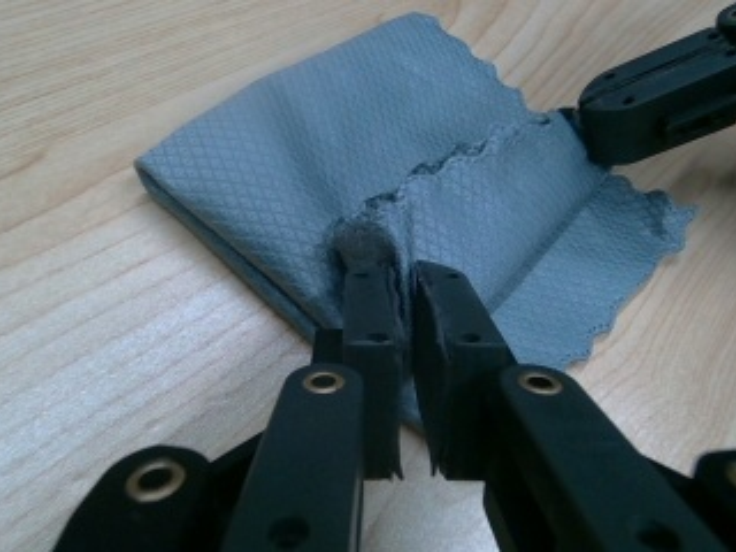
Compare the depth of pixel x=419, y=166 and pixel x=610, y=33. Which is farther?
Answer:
pixel x=610, y=33
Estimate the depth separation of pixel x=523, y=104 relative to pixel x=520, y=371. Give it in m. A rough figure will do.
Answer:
0.11 meters
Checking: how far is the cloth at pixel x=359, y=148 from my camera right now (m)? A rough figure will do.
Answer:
0.14 meters
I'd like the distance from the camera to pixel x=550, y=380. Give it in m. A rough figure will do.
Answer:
0.07 meters
